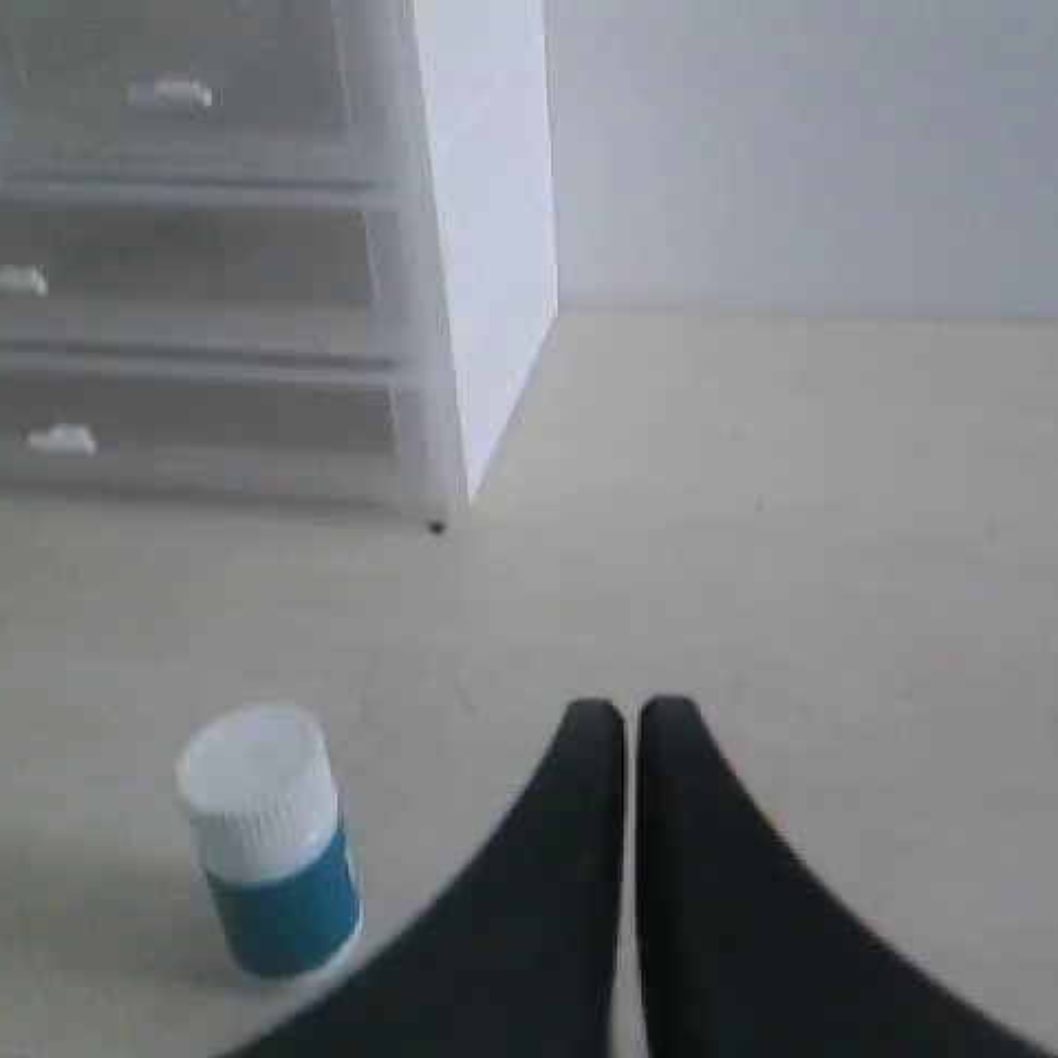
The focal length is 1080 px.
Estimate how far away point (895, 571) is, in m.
0.453
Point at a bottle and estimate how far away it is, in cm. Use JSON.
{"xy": [274, 843], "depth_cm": 27.3}
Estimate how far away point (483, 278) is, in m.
0.500
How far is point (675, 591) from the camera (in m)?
0.445
